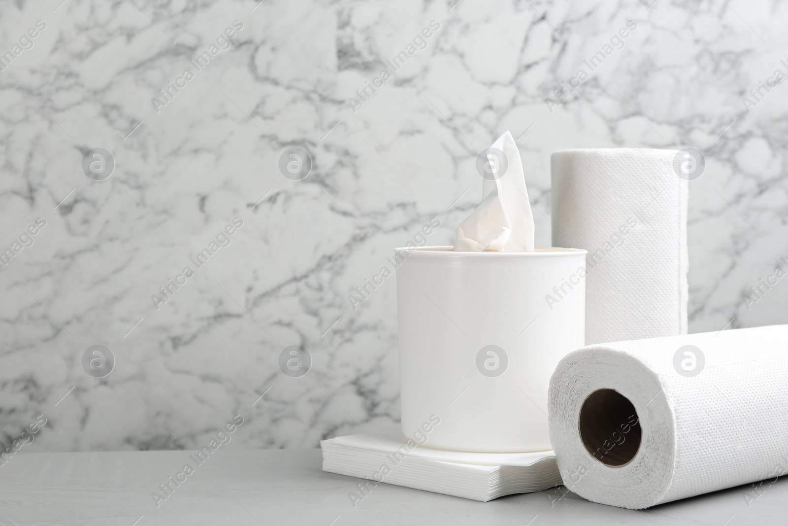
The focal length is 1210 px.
Operator: Next: the cardboard tube core near <610, 427> or the spot at pixel <211, 351>, which is closer to the camera?
Robot: cardboard tube core near <610, 427>
Operator: Next: the tissue sticking out of box near <500, 204> or the spot at pixel <152, 275>, which is closer to the camera?
Robot: tissue sticking out of box near <500, 204>
Operator: distance camera the standing roll of paper towels near <625, 238>
Give it in cm. Digits only.
Robot: 79.5
Operator: Depth estimate for the spot at pixel <631, 260>, please. Give it in cm. Digits only.
Robot: 79.5
Operator: What depth would a depth sensor at the camera report for the spot at pixel <292, 23>? Give it in cm. Digits only.
Robot: 89.3
Operator: How far from the spot at pixel <631, 260> is the cardboard tube core near <610, 427>? Give it in cm. Digits only.
Robot: 11.9
